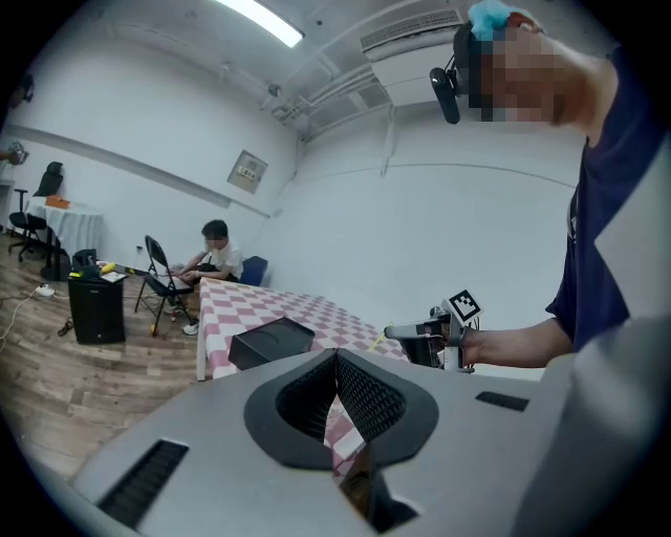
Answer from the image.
farther target (the spot at pixel column 293, row 146, the spot at pixel column 382, row 162):
the spot at pixel column 293, row 146
the spot at pixel column 340, row 151 distance from lens:
1.79 metres
farther item, the spot at pixel column 317, row 187 vs the spot at pixel column 353, row 393:
the spot at pixel column 317, row 187
the spot at pixel column 374, row 163 z distance from camera:
1.40 metres
